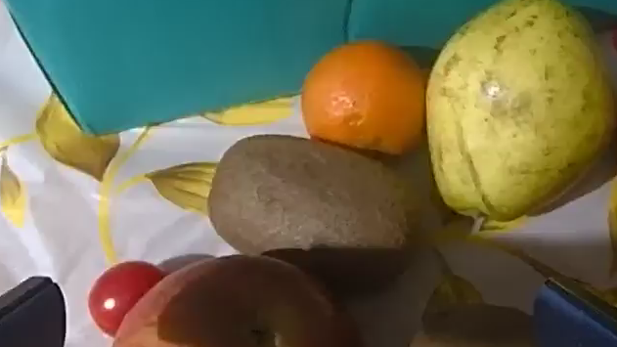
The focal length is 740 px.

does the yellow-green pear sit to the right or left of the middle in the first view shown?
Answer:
right
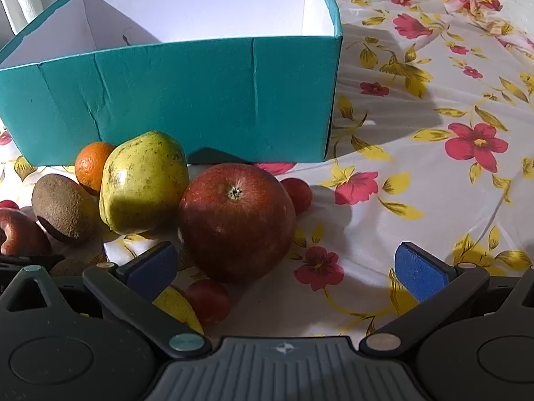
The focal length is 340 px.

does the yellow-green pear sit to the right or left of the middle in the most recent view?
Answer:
left
